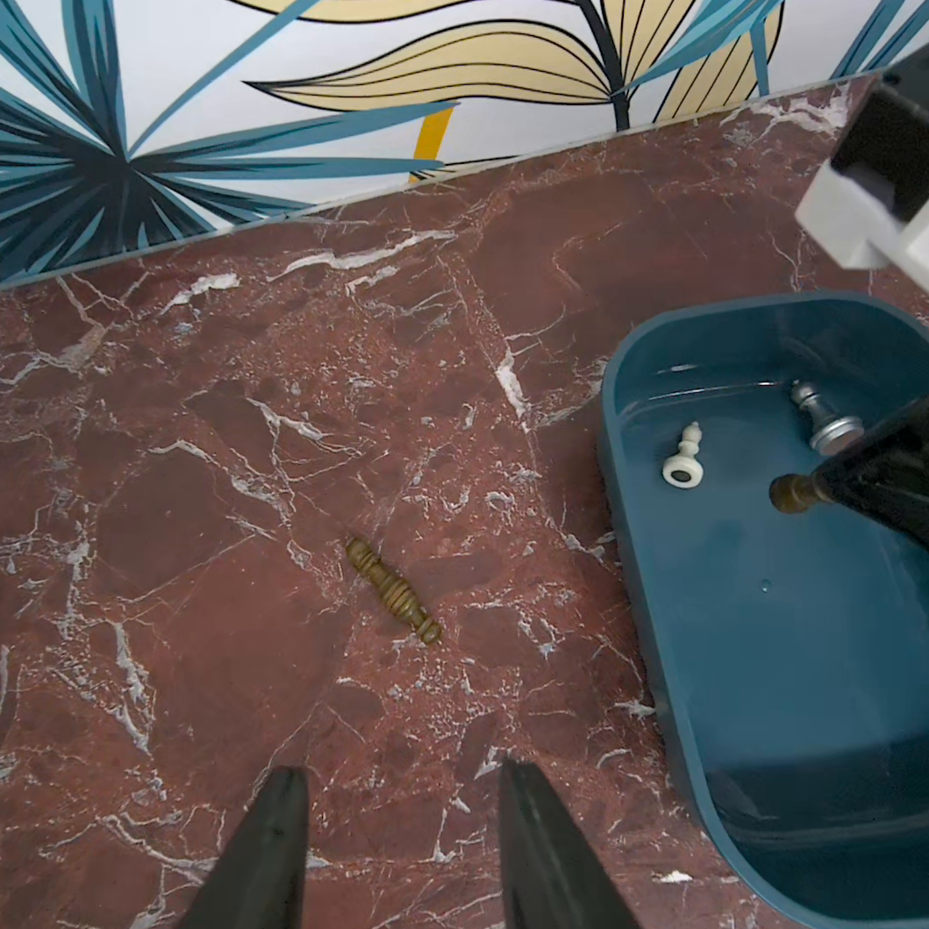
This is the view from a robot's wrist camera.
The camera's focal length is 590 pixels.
Q1. Along the line the hand is pointing, how far ahead of the fingertips does the white pawn located at (685, 472) lie, in centimeters? A rough figure will do. Number only.
A1. 22

Q2. Could you work out how far sideways the hand has to go to line up with the white pawn located at (685, 472), in centimeters? A rough figure will do. Number only. Positive means right.
A2. +15

